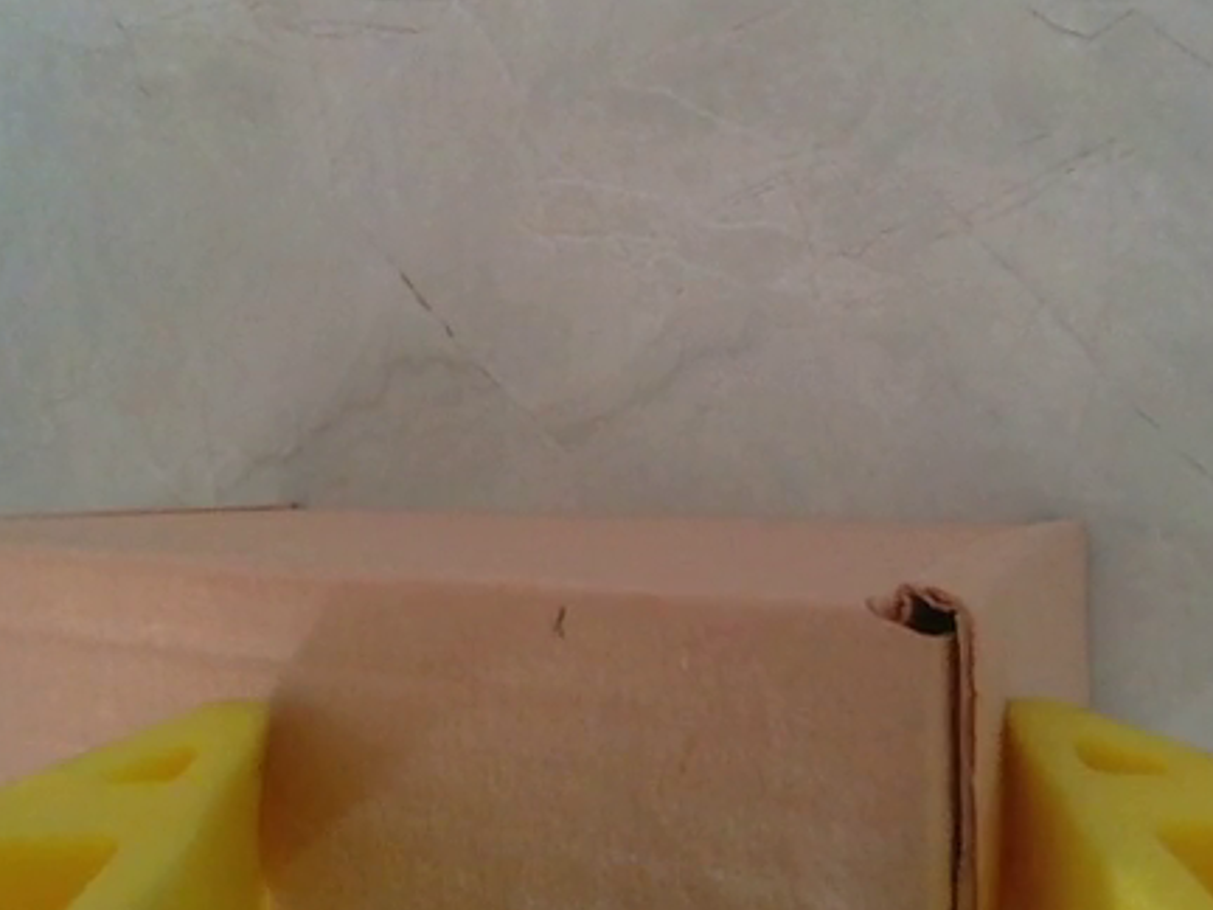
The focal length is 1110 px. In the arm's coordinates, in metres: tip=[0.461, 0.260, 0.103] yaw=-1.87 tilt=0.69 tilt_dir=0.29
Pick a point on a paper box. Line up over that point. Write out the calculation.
Paper box: pixel (602, 768)
Where the gripper would land: (633, 768)
Gap right in the picture ≈ 0.003 m
Gap up in the picture ≈ 0.004 m
Picture right, in the arm's axes = (cos(yaw), sin(yaw)) = (cos(-1.87), sin(-1.87)) = (-0.295, -0.956)
Picture up, in the arm's axes = (-sin(yaw), cos(yaw)) = (0.956, -0.295)
Move = gap right × picture right + gap up × picture up = 0.003 × (-0.295, -0.956) + 0.004 × (0.956, -0.295) = (0.003, -0.004) m
Goal = tip + move = (0.461, 0.260) + (0.003, -0.004) = (0.464, 0.256) m
Distance to move = √(0.003² + (-0.004)²) = 0.005 m
Already lined up (within 0.02 m)? 0.005 < 0.02, so yes
